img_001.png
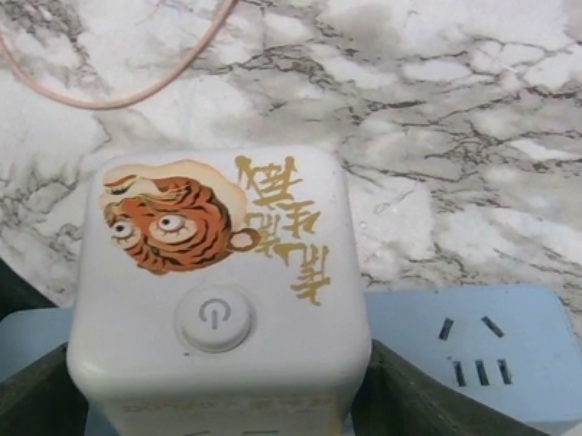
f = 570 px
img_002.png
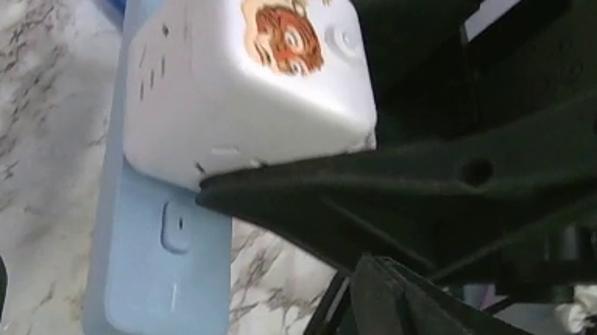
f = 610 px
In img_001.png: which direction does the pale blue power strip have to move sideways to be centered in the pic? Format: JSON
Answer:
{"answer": "left"}
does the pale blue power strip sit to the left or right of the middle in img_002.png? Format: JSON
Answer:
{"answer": "left"}
